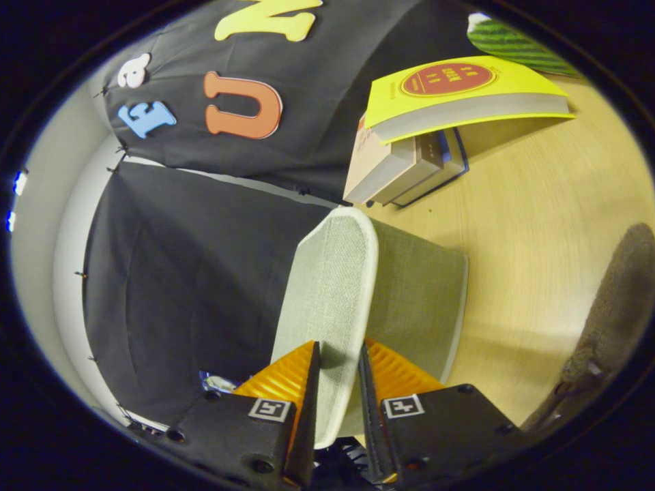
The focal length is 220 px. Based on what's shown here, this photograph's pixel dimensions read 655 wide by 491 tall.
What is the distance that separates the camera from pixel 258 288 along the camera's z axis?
3.142 ft

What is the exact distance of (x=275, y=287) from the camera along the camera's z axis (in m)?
0.974

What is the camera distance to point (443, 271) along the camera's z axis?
0.628 ft

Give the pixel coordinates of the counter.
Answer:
(540,225)

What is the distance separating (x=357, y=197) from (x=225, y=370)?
1.106 metres

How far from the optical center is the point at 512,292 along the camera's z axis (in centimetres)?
15.3

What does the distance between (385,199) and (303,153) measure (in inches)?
19.94

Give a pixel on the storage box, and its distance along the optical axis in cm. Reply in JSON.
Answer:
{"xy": [420, 307], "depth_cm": 16.8}

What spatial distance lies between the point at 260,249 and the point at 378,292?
2.875 ft

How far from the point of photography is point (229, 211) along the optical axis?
0.930 metres

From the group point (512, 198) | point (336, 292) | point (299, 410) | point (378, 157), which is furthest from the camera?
point (378, 157)

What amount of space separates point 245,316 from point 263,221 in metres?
0.510

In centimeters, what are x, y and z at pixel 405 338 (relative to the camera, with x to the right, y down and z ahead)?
(6.3, 8.7, 15.6)

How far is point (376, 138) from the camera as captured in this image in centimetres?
29.9

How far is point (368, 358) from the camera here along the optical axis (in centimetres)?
10.4

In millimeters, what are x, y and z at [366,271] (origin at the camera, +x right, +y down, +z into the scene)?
(23, 18, 128)

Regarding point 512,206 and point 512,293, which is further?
point 512,206

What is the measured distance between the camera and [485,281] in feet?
0.630

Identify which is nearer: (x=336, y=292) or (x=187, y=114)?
(x=336, y=292)

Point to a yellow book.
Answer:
(464, 95)
